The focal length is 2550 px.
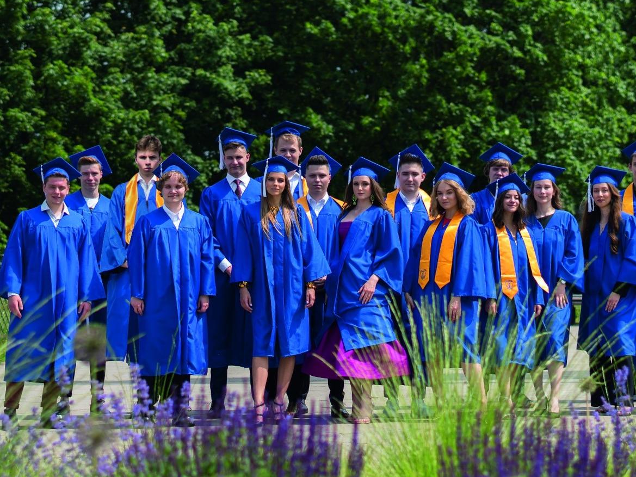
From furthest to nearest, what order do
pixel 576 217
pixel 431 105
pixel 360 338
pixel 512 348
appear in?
pixel 431 105 → pixel 576 217 → pixel 360 338 → pixel 512 348

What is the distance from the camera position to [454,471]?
849 cm

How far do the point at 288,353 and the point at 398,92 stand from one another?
3052cm

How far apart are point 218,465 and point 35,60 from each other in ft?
145

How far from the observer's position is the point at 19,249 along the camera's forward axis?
17.6 meters

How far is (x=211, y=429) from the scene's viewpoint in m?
8.95

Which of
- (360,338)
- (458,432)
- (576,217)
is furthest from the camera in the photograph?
(576,217)

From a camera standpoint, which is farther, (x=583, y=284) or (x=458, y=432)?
(x=583, y=284)

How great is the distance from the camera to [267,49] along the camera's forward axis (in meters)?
51.5

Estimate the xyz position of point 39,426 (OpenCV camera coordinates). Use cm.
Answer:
(-165, 112, 1507)

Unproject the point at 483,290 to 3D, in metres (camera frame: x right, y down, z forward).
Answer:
(1.15, 0.36, 17.60)

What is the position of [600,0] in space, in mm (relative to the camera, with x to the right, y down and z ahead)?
(5935, -4987, 53491)

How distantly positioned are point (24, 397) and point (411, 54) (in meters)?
27.2

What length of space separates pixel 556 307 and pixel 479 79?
30.1 meters

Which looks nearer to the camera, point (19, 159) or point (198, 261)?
point (198, 261)

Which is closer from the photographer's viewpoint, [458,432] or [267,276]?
[458,432]

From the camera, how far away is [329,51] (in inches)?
1999

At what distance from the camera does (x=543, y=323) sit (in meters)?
14.9

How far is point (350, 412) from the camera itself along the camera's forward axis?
17.1 meters

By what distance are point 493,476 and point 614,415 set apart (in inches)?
114

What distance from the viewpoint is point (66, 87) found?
163 feet

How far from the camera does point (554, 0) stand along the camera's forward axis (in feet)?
158

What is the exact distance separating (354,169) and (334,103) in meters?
31.8
